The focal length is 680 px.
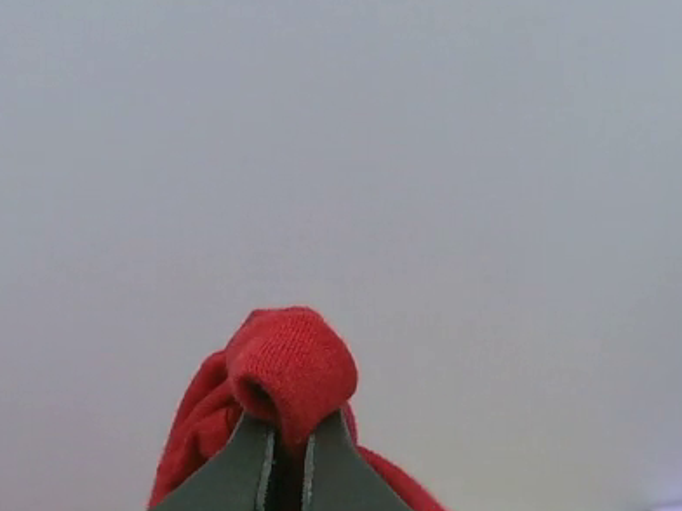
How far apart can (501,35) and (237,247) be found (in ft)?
0.81

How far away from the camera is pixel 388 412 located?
0.64 meters

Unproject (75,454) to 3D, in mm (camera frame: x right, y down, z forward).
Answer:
(-233, 175, 579)

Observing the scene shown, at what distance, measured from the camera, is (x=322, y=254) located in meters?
0.55

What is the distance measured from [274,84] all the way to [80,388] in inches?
11.51

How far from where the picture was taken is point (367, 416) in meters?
0.63

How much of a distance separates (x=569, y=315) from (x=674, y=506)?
1.124 ft

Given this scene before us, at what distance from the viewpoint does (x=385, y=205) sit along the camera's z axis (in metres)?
0.54

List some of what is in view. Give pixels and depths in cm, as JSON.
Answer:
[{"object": "red cloth", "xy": [289, 355], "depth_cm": 12.2}]

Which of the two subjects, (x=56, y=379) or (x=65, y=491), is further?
(x=65, y=491)

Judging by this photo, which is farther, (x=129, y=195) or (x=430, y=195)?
(x=430, y=195)

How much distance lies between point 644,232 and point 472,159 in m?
0.19

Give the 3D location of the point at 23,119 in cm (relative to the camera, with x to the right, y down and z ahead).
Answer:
(-20.8, -8.9, 45.0)

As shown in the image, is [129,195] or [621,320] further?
[621,320]

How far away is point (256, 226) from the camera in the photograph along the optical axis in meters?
0.52

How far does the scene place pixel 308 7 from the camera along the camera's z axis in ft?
1.51

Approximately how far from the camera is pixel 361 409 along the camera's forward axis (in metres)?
0.63

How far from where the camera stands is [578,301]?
62.7cm
